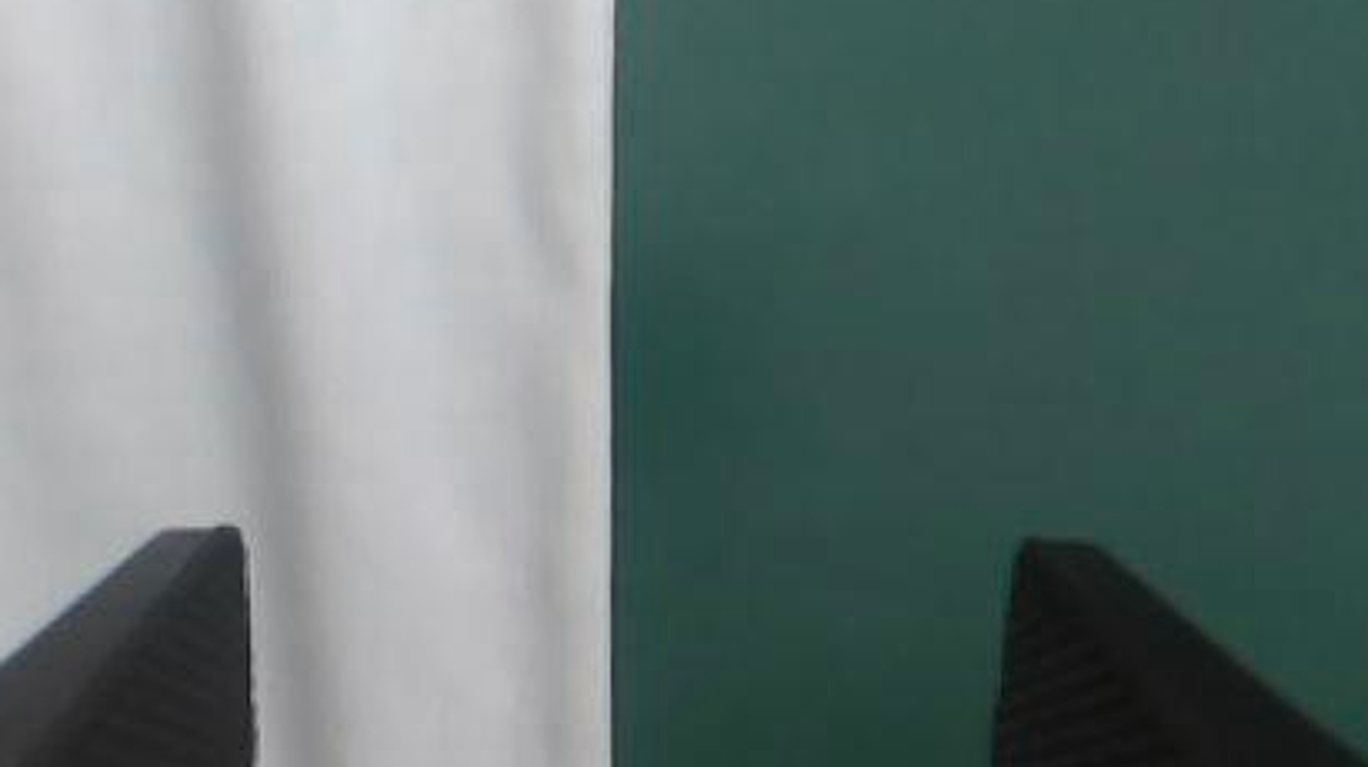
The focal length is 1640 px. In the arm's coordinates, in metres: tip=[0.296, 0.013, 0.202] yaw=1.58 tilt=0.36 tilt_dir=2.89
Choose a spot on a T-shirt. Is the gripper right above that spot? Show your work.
T-shirt: at (48, 65)
Going straight down, the gripper lands at: (535, 419)
Gap right in the picture ≈ -0.071 m
Gap up in the picture ≈ 0.051 m
Picture right, in the arm's axes = (cos(yaw), sin(yaw)) = (cos(1.58), sin(1.58)) = (-0.009, 1.000)
Picture up, in the arm's axes = (-sin(yaw), cos(yaw)) = (-1.000, -0.009)
Move = gap right × picture right + gap up × picture up = -0.071 × (-0.009, 1.000) + 0.051 × (-1.000, -0.009) = (-0.050, -0.071) m
Target = tip + move = (0.296, 0.013) + (-0.050, -0.071) = (0.246, -0.058) m
Length of the move = √((-0.050)² + (-0.071)²) = 0.087 m
Lined up (within 0.02 m)? 0.087 ≥ 0.02, so no
